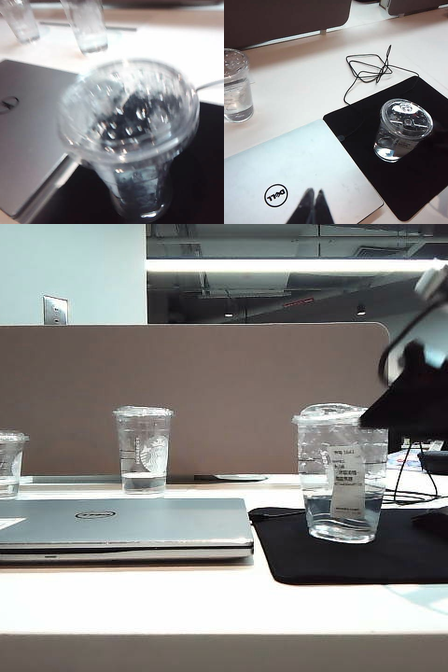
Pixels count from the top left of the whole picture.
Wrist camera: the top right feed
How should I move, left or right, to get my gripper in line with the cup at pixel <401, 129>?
right
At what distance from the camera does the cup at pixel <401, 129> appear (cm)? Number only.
37.9
